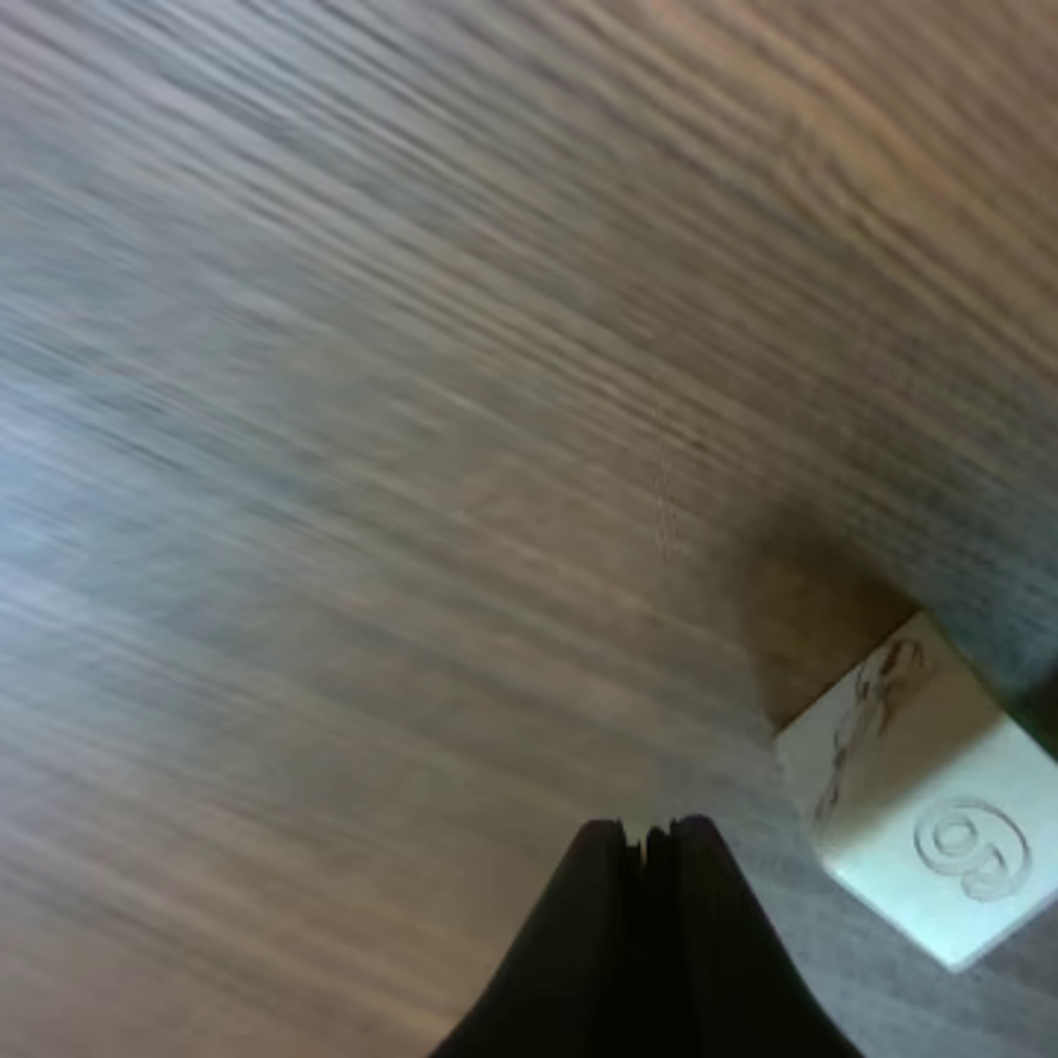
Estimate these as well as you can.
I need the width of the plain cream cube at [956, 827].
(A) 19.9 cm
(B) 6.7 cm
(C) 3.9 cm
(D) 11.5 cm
C
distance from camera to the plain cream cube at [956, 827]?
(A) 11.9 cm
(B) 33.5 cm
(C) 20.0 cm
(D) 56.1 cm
A
